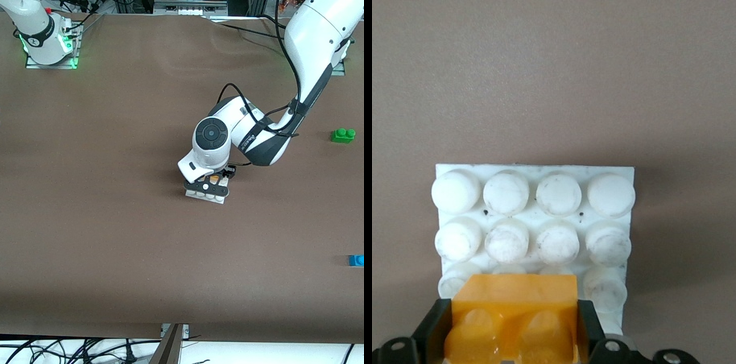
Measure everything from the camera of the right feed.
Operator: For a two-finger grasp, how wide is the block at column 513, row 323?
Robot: 5.6 cm
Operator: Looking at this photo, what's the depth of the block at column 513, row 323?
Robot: 14.2 cm
